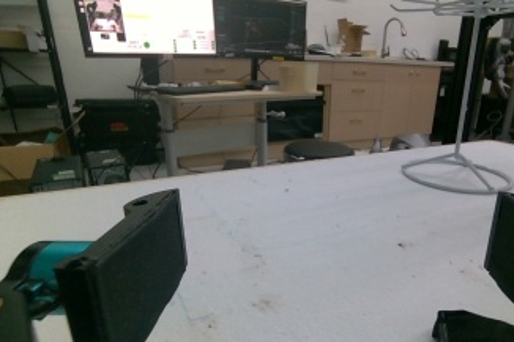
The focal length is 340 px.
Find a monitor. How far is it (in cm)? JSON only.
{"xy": [130, 27], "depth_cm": 145.1}
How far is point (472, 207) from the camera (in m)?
0.356
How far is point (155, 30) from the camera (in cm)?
152.2
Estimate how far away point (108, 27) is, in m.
1.396
